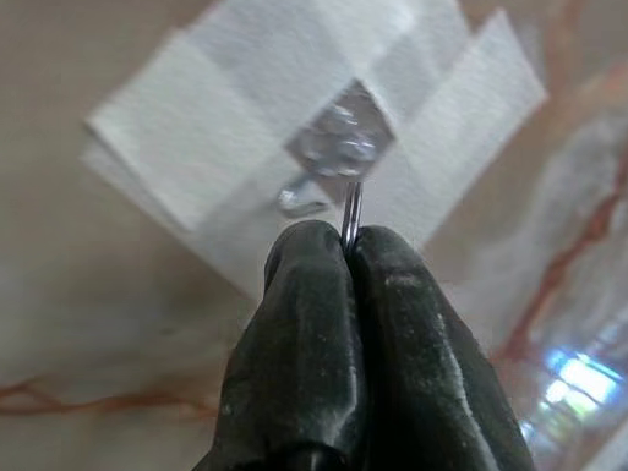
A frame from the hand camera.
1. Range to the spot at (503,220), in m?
The depth is 0.165 meters.
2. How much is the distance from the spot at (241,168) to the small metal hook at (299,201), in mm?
My estimate is 19 millimeters.
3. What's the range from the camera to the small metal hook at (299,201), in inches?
About 5.0 inches from the camera.
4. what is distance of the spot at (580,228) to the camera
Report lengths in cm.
The spot at (580,228) sits about 18.6 centimeters away.
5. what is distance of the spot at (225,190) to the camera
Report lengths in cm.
The depth is 11.7 centimeters.
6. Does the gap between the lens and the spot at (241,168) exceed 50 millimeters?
Yes
